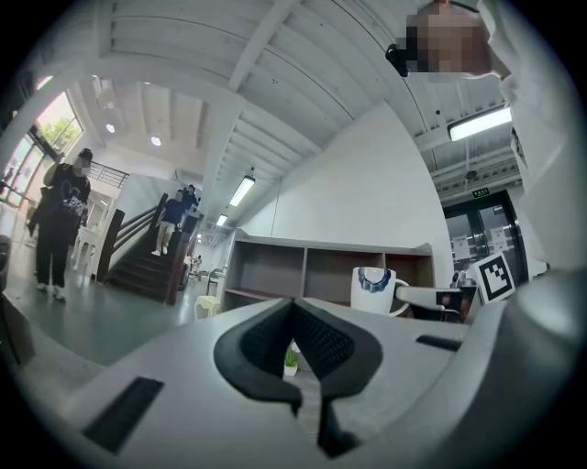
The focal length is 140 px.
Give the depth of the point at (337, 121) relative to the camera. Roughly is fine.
approx. 141 cm

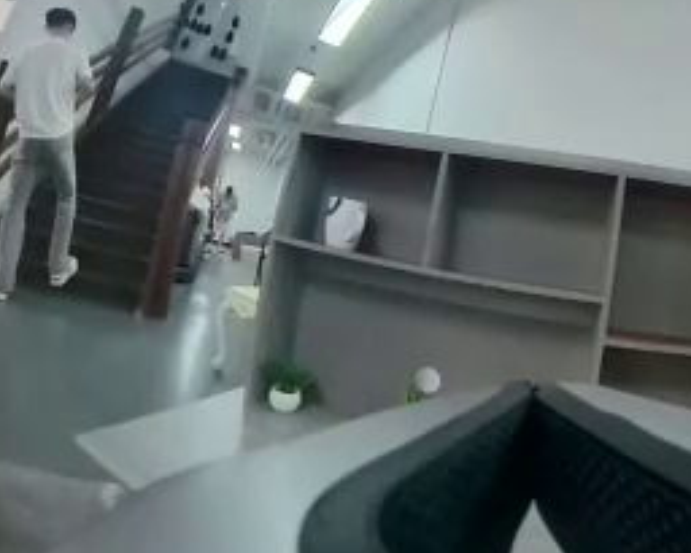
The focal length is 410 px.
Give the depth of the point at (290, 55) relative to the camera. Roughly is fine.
approx. 459 cm

